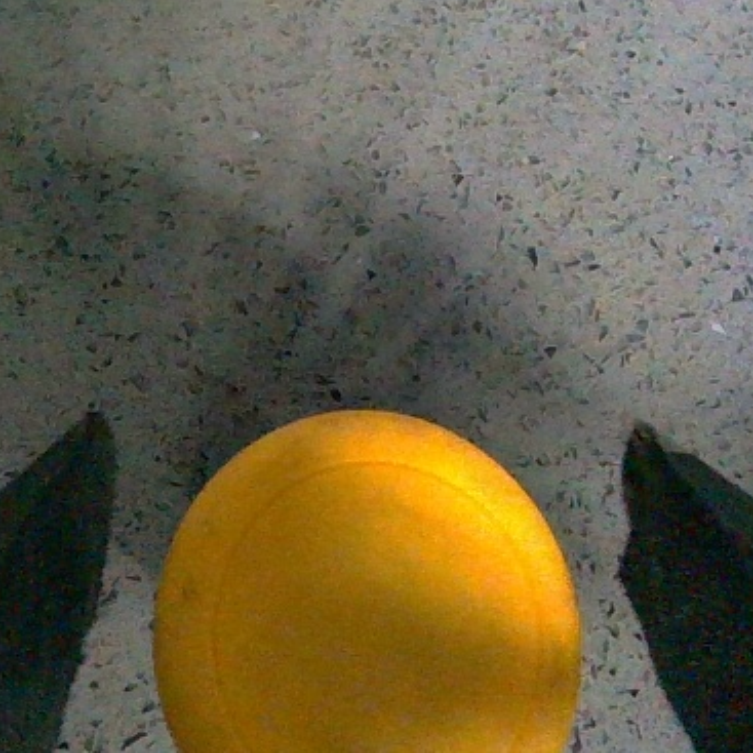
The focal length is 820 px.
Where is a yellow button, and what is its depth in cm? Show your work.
Location: (364, 593)
Edges: (161, 581), (569, 581)
Span in pixels = 569 - 161 = 408 px
True span ≈ 3.7 cm
Distance from the camera = focal length · true span / span in pixels = 820 · 3.7 / 408 = 7.4 cm
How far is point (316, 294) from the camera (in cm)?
15.7
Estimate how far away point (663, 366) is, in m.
0.159
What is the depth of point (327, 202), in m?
0.165
